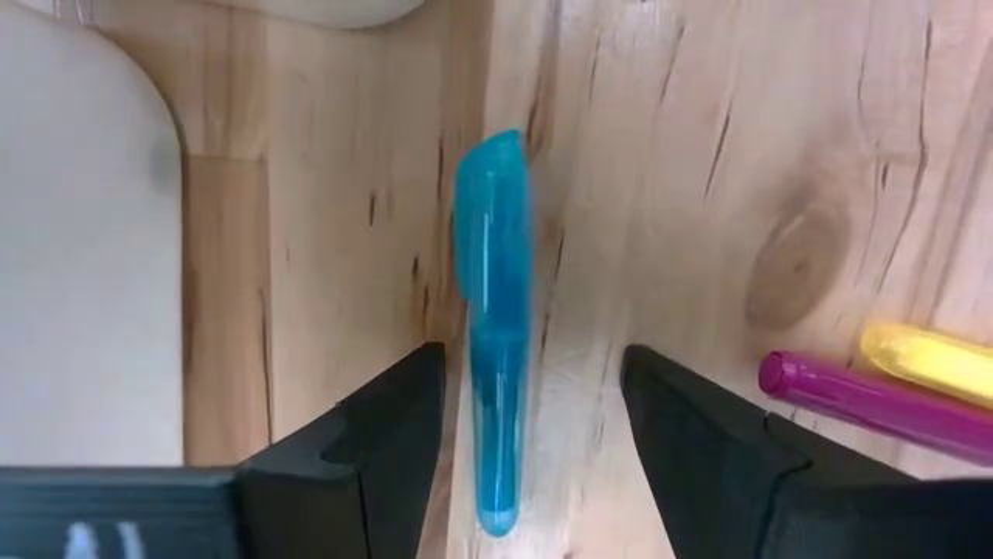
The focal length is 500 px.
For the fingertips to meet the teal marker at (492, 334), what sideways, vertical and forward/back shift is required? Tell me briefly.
Looks like 1.1 cm left, 1.8 cm up and 1.8 cm back.
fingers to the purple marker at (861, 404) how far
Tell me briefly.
Close to 5.7 cm.
